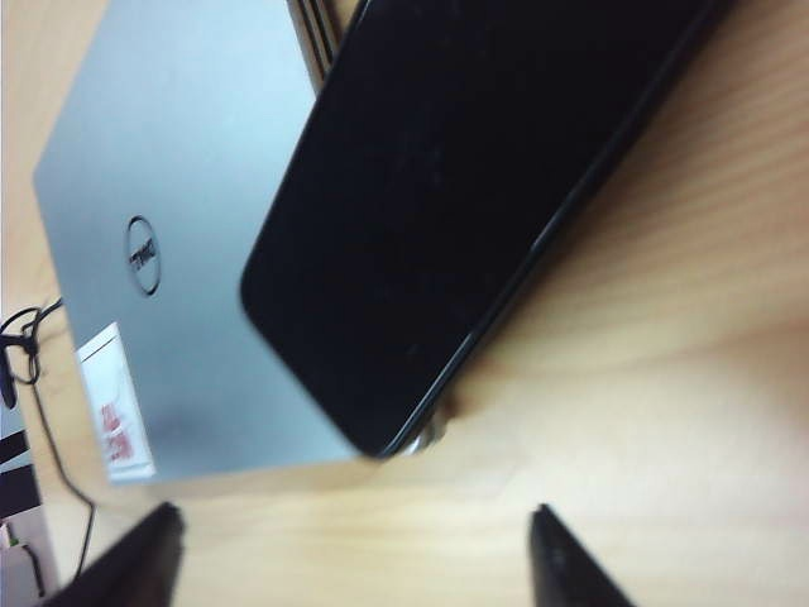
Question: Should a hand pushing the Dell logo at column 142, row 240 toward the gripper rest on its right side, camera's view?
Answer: no

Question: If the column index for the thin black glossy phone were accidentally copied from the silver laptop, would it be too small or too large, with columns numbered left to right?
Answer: too small

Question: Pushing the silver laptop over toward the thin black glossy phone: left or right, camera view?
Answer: right

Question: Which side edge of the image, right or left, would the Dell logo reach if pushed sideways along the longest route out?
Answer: right

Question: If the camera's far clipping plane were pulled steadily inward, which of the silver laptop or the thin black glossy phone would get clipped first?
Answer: the silver laptop

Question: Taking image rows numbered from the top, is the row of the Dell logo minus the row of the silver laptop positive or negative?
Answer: positive

